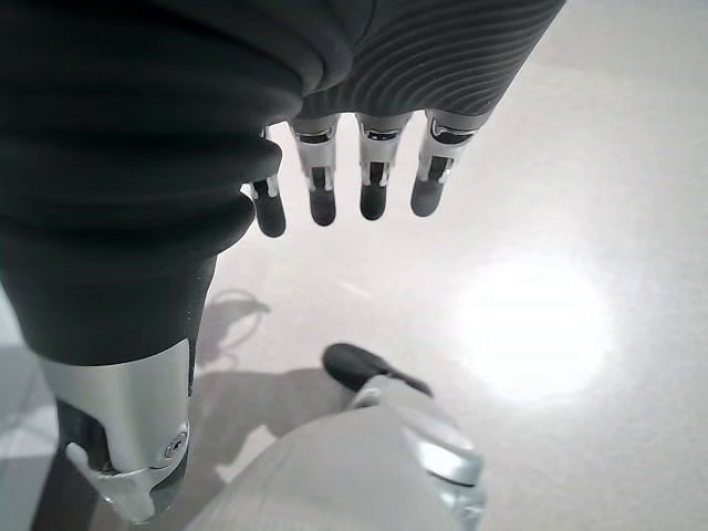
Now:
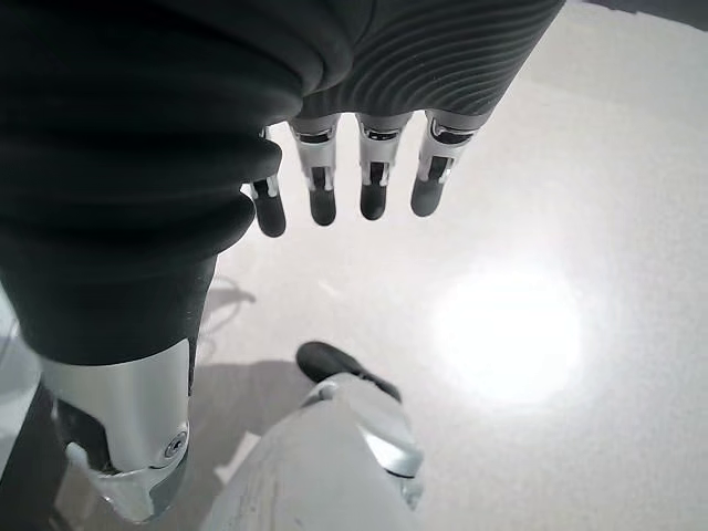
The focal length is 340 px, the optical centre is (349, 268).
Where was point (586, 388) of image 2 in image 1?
[626, 374]
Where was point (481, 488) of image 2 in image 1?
[522, 484]
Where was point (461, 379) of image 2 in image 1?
[493, 373]
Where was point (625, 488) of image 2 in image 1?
[674, 475]
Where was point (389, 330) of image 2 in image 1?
[414, 326]
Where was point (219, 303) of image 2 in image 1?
[240, 311]
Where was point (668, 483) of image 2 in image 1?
out of view
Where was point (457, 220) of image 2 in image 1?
[475, 209]
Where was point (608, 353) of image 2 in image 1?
[646, 335]
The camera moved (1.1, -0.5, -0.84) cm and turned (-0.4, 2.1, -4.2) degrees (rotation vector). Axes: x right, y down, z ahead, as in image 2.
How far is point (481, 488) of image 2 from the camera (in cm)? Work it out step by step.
Same point in image 1: (522, 484)
Lens distortion: small
Without the rotation = (522, 484) rotated by (0.4, -2.1, 4.2) degrees = (490, 488)
Shift in x = 490 − 481 = 9 px, too small to triangulate
Depth by eye ≈ 52.7 cm
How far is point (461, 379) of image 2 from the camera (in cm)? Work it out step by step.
Same point in image 1: (493, 373)
Lens distortion: small
Without the rotation = (493, 373) rotated by (0.4, -2.1, 4.2) degrees = (470, 379)
Shift in x = 470 − 461 = 9 px, too small to triangulate
Depth by eye ≈ 54.5 cm
